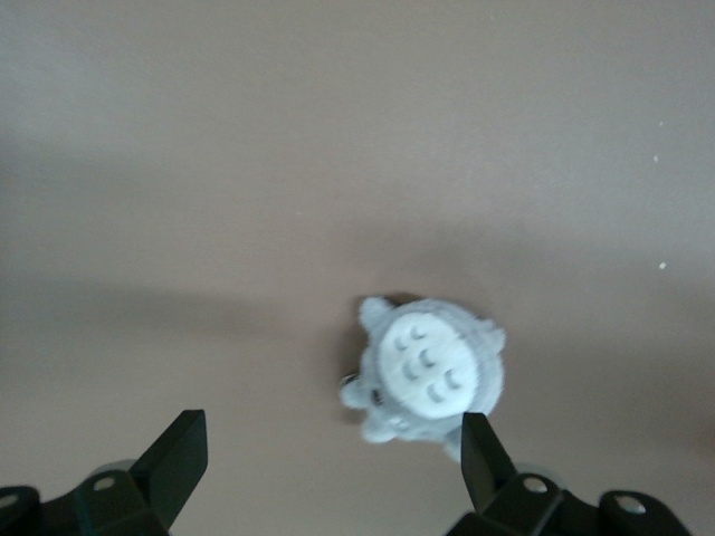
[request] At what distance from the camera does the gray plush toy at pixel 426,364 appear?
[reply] ~25.4 centimetres
